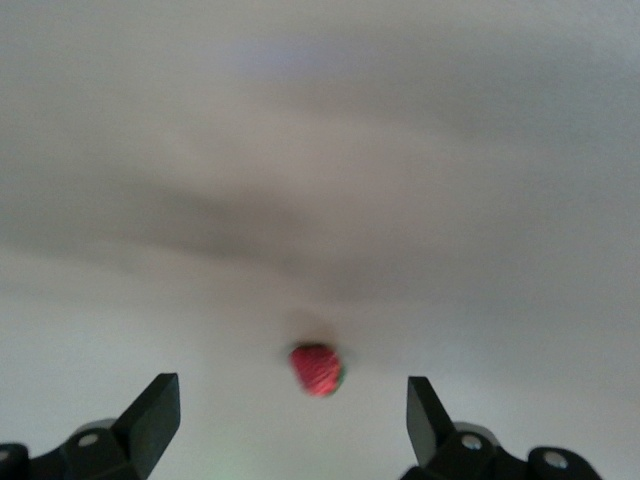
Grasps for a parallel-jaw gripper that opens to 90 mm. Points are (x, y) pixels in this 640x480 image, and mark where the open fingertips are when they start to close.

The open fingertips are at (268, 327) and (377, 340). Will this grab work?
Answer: No

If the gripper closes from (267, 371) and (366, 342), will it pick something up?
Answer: Yes

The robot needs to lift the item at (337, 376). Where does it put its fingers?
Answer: [[264, 355], [367, 367]]

